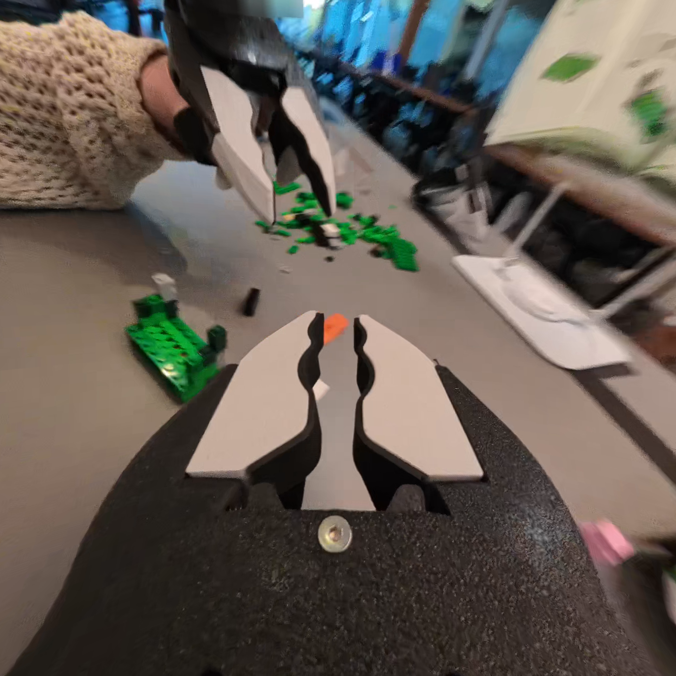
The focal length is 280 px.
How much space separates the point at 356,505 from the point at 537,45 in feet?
1.682

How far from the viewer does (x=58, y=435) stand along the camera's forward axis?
153 millimetres

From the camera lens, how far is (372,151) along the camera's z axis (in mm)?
952

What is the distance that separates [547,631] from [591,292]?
3.234 m

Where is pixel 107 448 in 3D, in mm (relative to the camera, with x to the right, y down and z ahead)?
(-126, 60, 155)

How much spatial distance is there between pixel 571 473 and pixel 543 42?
454 mm

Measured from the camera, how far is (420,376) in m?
0.090

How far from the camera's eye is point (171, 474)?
6.2 centimetres

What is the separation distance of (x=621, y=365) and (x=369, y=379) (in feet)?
1.477

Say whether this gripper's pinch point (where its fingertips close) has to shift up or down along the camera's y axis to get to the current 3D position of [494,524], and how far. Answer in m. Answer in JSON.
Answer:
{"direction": "down", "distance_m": 0.046}

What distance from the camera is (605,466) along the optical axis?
0.794 feet

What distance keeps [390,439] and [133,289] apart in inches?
9.95

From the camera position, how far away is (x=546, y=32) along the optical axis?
31.9 centimetres

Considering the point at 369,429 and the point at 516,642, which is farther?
the point at 369,429

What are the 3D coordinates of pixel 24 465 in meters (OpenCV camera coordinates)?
(-0.155, 0.063, 0.140)

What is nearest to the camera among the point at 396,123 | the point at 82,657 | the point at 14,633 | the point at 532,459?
the point at 82,657

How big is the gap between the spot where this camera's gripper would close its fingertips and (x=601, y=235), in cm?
187.0

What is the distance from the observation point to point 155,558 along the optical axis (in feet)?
0.151

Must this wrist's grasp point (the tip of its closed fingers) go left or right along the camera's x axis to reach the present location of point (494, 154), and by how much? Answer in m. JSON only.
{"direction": "right", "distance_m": 1.051}

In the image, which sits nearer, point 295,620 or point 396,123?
point 295,620

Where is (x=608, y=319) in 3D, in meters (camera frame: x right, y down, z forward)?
(2.150, -0.147, 2.256)

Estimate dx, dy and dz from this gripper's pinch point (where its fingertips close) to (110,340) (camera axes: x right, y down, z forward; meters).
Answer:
(-0.159, 0.011, 0.055)

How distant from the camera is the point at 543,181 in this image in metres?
1.706

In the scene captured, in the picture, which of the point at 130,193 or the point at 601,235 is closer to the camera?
the point at 130,193

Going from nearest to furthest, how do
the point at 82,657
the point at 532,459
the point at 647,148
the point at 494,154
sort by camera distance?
the point at 82,657, the point at 532,459, the point at 647,148, the point at 494,154

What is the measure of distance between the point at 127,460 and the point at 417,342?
9.60 inches

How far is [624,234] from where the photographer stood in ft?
4.373
